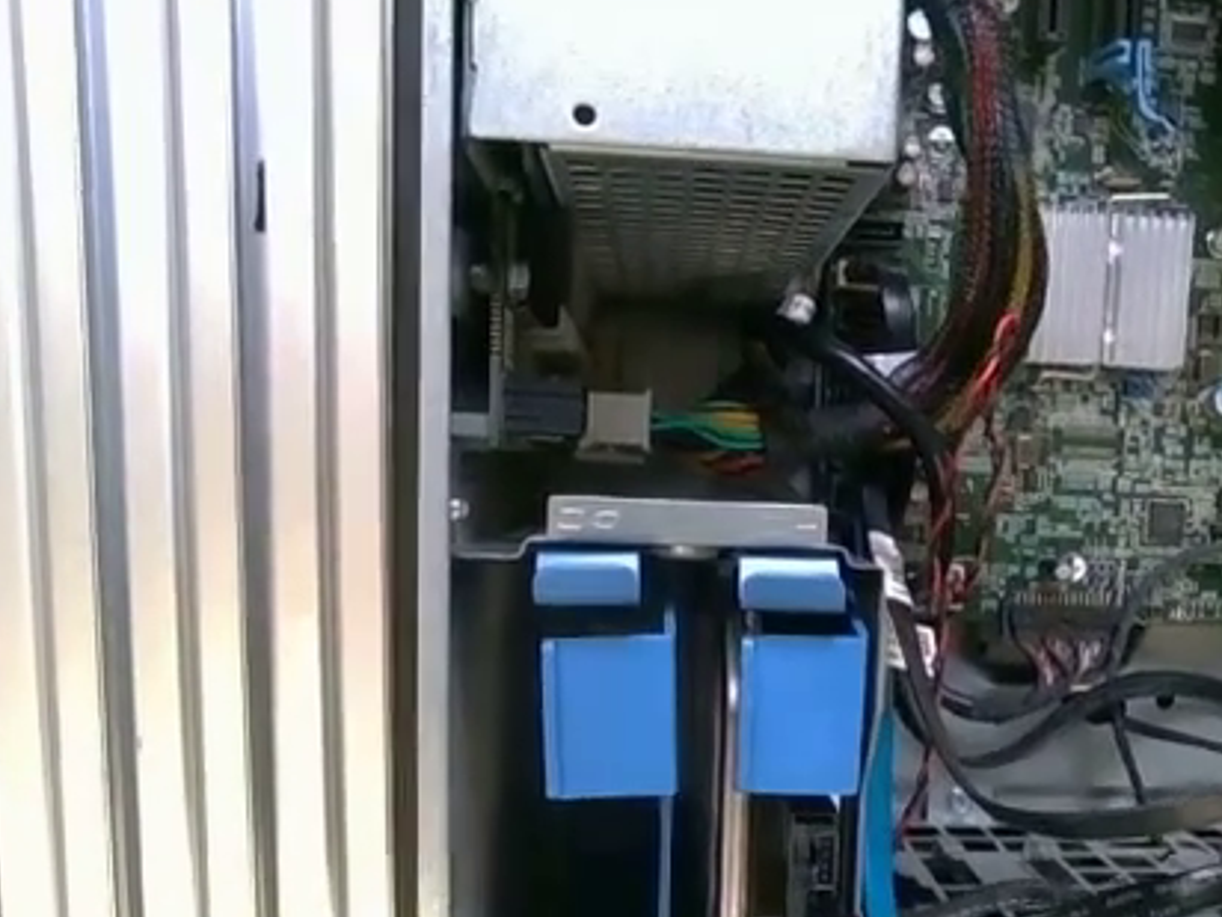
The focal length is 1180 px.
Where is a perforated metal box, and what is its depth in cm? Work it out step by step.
Pixel: (695, 60)
Edges: (470, 100), (897, 100)
Size in pixels = 897 - 470 = 427 px
Actual size ≈ 6.1 cm
Depth = focal length · actual size / size in pixels = 1180 · 6.1 / 427 = 16.9 cm
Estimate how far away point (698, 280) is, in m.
0.27
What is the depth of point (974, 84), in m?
0.24
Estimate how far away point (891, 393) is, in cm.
24.3
